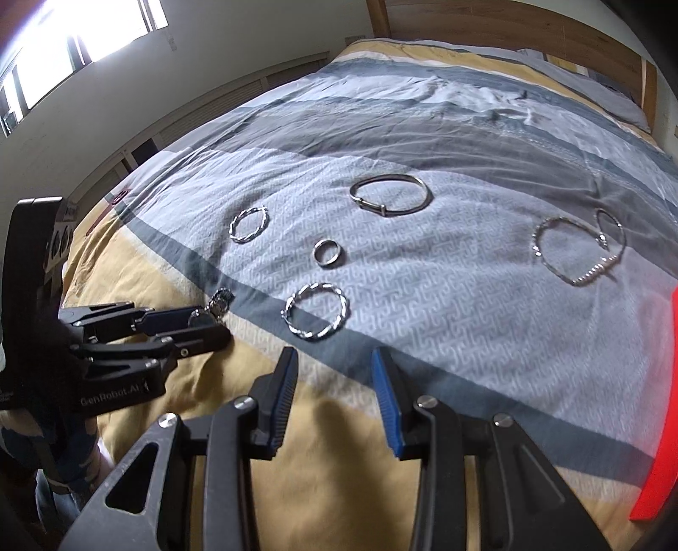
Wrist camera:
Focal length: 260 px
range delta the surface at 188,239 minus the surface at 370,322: 4 inches.
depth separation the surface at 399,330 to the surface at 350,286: 1 inch.
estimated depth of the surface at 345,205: 8 inches.
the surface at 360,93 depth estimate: 18 inches.
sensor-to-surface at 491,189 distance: 8 inches.
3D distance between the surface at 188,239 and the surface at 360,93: 19 inches.
